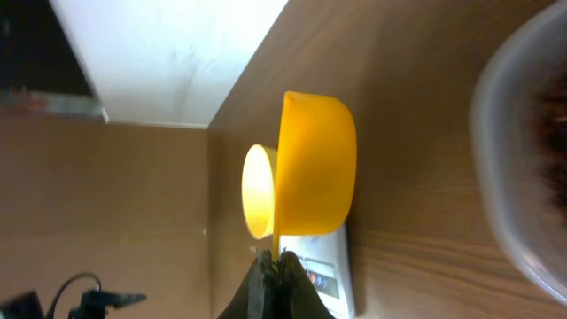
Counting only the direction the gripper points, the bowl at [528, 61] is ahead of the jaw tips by 53 mm.
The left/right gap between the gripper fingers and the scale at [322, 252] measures 47 mm right.
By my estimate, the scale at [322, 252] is 339 mm from the camera.
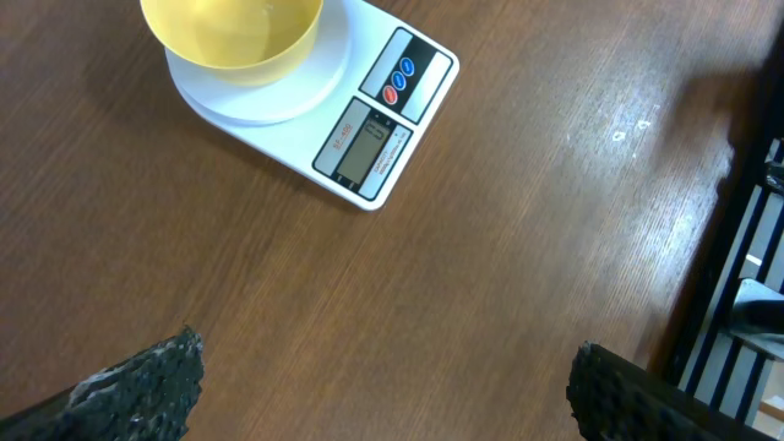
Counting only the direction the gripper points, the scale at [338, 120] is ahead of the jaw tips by 243 mm.
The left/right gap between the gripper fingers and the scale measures 42 mm left.
